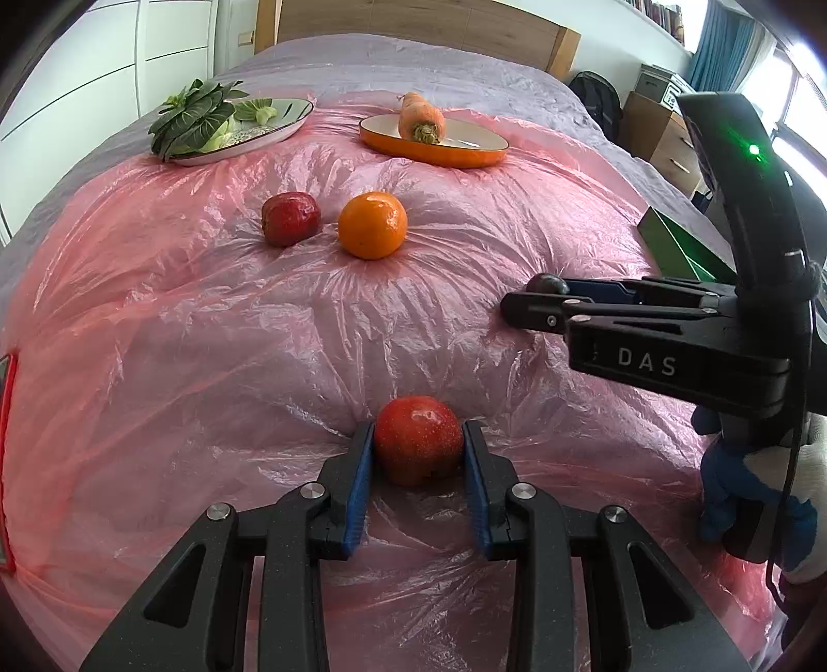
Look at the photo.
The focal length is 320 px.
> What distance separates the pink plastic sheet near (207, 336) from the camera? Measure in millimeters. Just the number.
117
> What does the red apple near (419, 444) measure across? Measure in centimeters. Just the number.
3.1
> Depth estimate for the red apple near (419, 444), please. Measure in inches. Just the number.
4.0
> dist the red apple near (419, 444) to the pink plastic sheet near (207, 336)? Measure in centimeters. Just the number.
10.0
